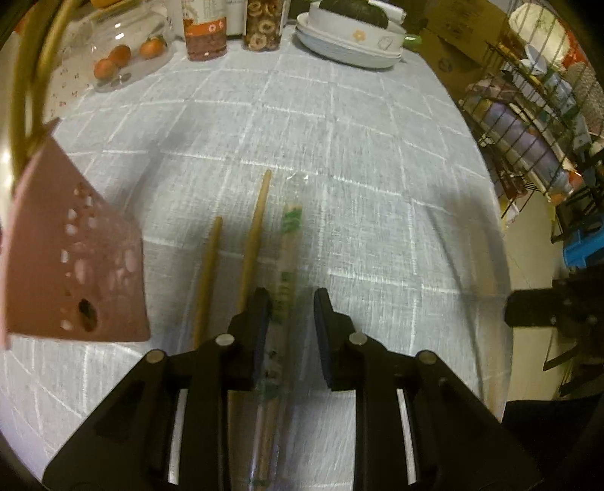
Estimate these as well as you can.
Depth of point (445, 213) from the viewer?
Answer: Approx. 0.17 m.
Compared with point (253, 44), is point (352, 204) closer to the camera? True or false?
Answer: True.
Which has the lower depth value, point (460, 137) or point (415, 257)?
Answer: Point (415, 257).
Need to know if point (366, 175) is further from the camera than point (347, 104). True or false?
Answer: False.
